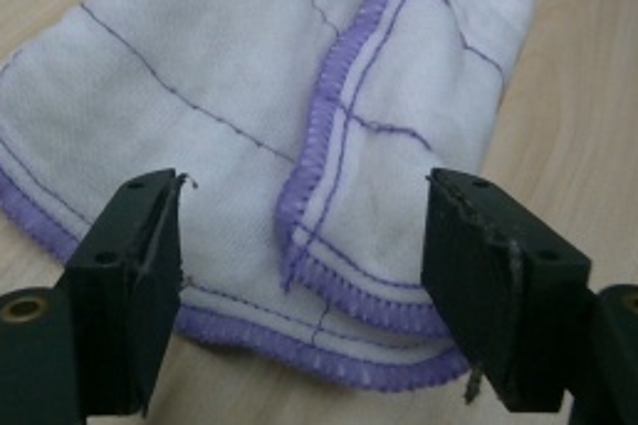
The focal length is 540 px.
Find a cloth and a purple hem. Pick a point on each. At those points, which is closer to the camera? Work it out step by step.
Cloth: at (278, 60), depth ~ 14.2 cm
Purple hem: at (221, 329), depth ~ 11.4 cm
Depths: 11.4 < 14.2
Closer to the camera: purple hem
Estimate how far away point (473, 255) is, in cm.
8.0
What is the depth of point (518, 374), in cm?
7.1
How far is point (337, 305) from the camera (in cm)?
10.8
